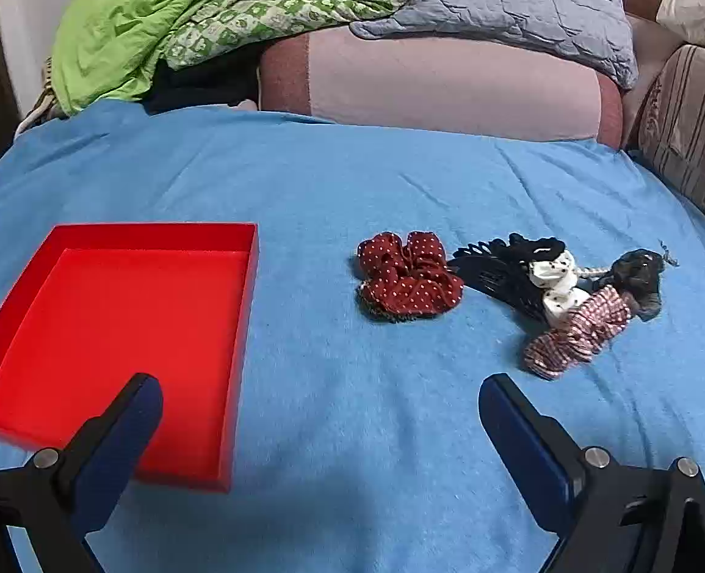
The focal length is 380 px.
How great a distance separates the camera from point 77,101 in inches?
21.09

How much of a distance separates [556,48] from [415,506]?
0.825m

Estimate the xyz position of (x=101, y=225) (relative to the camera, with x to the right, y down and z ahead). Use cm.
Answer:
(-25.4, -6.0, 31.7)

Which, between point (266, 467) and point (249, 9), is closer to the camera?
point (266, 467)

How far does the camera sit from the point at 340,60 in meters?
0.584

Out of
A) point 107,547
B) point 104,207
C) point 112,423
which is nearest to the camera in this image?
point 112,423

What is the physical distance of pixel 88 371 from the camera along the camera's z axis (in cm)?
23.9

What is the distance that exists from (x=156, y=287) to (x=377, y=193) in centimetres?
28.1

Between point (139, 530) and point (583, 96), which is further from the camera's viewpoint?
point (583, 96)

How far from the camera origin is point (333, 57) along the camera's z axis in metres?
0.582

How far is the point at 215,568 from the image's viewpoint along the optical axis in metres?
0.167

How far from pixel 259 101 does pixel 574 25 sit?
69.1 centimetres

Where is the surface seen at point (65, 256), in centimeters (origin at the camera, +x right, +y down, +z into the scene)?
(-31.1, -2.9, 32.1)

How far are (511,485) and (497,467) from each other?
0.017 meters

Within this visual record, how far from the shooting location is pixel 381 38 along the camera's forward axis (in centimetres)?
57.5

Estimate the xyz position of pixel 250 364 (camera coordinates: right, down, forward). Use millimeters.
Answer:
(-76, 60, 273)

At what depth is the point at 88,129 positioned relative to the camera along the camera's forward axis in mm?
515

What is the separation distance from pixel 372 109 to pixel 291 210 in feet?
1.116

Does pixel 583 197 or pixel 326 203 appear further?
pixel 583 197

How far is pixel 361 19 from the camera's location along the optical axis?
0.562 m

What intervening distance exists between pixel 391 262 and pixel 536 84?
0.580 meters

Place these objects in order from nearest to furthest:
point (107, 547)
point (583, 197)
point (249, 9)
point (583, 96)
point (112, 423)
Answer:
point (112, 423)
point (107, 547)
point (583, 197)
point (249, 9)
point (583, 96)

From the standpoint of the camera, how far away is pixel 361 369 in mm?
278
